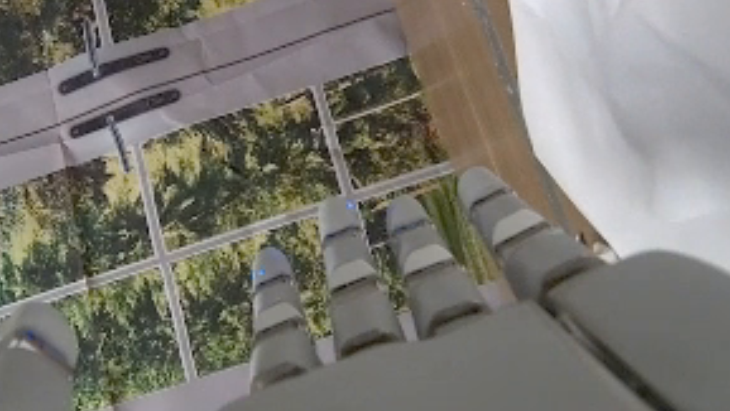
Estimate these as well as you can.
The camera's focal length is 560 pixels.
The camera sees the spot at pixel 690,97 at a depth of 14.4 centimeters.
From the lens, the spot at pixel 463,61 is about 39.6 centimeters away.
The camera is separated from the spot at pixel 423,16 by 47.0 centimeters.
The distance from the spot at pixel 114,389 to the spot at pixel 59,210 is 18.1 centimeters.
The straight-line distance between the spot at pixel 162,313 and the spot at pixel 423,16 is 36.3 centimeters.
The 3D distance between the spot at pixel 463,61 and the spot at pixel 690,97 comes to 26.0 centimeters.
